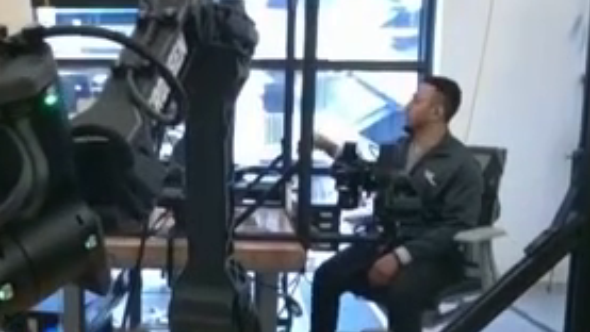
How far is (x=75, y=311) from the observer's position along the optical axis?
1.994m

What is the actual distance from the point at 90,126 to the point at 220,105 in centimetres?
21.7

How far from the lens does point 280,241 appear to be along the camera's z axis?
2094 millimetres

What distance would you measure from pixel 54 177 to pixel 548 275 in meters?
0.560

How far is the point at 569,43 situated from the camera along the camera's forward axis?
417.3 centimetres

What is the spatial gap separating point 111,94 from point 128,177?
76mm

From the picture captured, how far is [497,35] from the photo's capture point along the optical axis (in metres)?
4.227

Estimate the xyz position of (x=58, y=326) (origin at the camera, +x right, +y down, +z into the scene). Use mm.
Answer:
(-902, 611, 2499)

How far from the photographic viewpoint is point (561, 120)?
417.7 cm

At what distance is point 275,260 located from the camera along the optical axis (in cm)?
197.1

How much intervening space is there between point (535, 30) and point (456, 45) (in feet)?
1.388

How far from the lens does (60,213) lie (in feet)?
1.149

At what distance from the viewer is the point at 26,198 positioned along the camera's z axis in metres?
0.333

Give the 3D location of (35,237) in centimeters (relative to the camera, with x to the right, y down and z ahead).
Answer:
(-13.2, 3.6, 33.6)

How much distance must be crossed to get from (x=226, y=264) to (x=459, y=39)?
3.801 metres

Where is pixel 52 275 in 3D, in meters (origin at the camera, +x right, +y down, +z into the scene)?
(-0.126, 0.057, 0.343)

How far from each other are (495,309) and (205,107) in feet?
1.116

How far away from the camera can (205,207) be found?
25.54 inches
